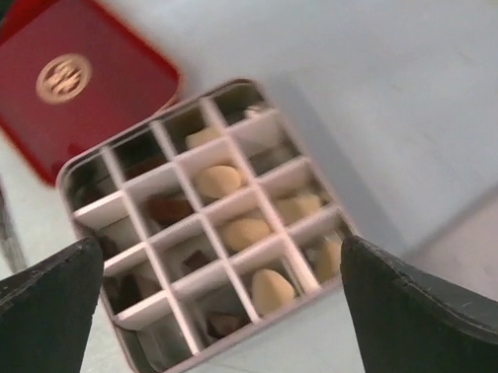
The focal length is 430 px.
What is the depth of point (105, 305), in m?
0.300
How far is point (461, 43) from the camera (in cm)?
39.7
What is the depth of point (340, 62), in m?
0.407
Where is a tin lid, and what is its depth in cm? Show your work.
Pixel: (79, 80)
Opposite edges: (1, 127), (124, 23)
Size in pixels = sqrt((124 - 1)^2 + (127 - 23)^2) = 161 px
Real size ≈ 16.6 cm
Depth = focal length * real size / size in pixels = 430 * 16.6 / 161 = 44.3 cm
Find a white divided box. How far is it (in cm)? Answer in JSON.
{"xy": [201, 262], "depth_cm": 32.8}
